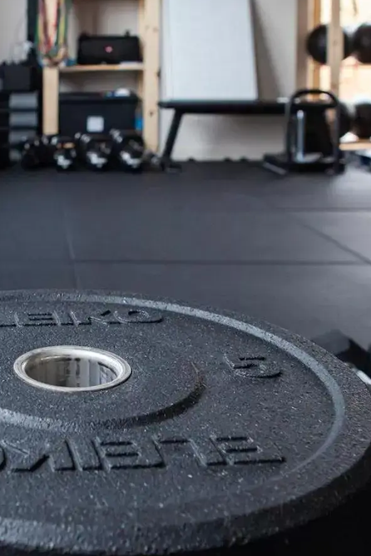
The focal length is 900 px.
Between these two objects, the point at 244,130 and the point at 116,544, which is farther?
the point at 244,130

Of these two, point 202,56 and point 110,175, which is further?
point 202,56

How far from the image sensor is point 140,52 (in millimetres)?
7075

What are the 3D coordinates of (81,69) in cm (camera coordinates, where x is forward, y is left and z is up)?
(700, 80, 161)

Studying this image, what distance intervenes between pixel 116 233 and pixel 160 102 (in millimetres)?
3285

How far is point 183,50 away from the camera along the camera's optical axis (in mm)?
6899

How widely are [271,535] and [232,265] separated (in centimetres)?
236

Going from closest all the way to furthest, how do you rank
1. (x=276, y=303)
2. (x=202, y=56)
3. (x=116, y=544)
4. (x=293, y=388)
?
(x=116, y=544) < (x=293, y=388) < (x=276, y=303) < (x=202, y=56)

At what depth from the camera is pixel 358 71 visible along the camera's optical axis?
8682 mm

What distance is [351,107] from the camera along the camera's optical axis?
7143mm

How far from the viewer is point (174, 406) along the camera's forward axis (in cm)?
62

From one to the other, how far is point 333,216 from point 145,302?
323 centimetres

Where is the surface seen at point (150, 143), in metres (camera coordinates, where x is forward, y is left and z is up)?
(7.18, 0.28, 1.07)

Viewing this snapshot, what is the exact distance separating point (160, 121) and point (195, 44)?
0.67 m

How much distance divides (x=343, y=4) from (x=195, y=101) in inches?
121

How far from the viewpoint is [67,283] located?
96.0 inches

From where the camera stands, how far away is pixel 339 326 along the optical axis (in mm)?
2087

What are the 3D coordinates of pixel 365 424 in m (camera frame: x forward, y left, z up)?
(0.58, -0.12, -0.09)

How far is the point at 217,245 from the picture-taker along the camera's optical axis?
126 inches

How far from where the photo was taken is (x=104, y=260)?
9.32 feet

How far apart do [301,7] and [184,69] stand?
57.1 inches

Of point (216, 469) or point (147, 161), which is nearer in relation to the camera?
point (216, 469)

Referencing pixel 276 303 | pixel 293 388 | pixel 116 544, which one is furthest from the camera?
pixel 276 303
